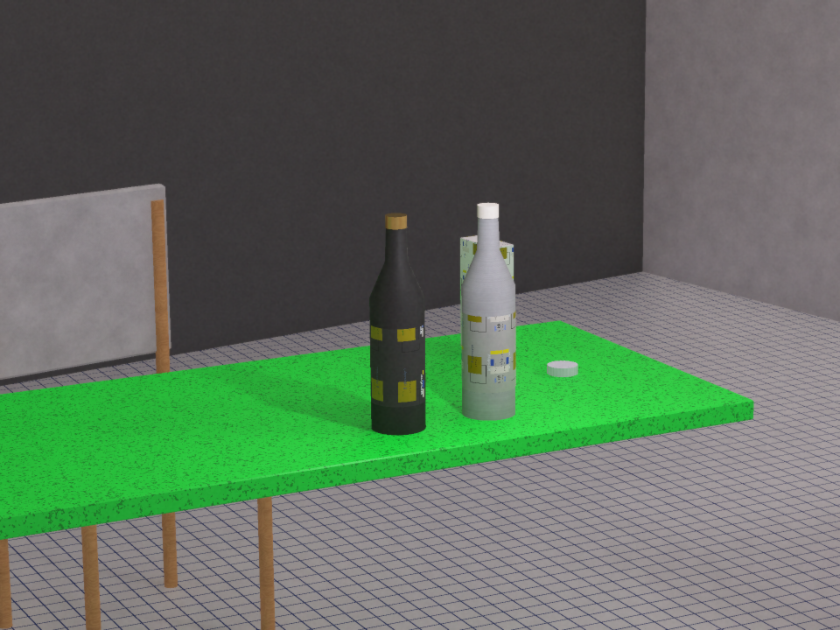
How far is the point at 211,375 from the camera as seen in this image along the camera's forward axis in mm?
3496

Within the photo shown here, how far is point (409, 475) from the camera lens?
18.240ft

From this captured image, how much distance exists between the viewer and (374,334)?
3.162m

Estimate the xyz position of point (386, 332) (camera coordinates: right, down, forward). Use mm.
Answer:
(-46, 24, 3147)

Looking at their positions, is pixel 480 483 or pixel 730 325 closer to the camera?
pixel 480 483

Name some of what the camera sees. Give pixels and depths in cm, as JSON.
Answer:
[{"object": "cap", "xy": [562, 368], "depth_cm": 346.6}]

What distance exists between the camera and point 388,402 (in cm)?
317.0

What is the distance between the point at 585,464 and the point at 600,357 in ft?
6.824

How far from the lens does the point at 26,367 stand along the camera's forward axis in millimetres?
4535

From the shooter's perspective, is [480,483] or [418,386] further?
[480,483]

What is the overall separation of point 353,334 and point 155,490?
13.081 feet

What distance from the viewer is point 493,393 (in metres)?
3.235

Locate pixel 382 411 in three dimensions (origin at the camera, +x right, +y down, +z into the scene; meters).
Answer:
(-0.051, 0.133, 3.177)

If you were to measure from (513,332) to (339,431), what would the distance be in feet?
0.922

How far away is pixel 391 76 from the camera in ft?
22.916

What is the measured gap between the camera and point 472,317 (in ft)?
10.558

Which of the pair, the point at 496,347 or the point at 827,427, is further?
the point at 827,427

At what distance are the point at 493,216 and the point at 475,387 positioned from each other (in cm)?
24.2
